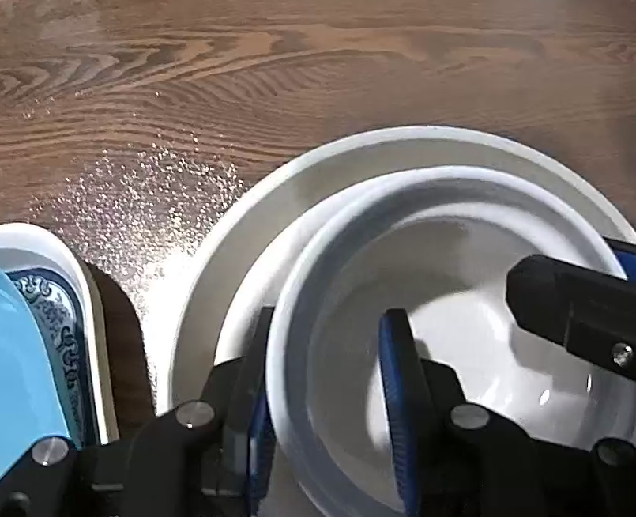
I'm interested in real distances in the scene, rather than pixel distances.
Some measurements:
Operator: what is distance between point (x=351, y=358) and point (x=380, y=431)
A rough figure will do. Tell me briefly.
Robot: Estimated: 22 mm.
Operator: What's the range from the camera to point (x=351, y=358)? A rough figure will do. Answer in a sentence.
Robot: I'd say 124 mm.
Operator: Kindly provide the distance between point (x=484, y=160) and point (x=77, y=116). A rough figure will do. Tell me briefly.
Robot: roughly 183 mm
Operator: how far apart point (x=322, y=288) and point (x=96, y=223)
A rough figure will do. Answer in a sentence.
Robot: My estimate is 130 mm.
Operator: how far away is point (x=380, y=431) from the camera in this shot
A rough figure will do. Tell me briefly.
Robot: Maybe 125 mm.
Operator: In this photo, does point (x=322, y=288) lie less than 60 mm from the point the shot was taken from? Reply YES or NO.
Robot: NO
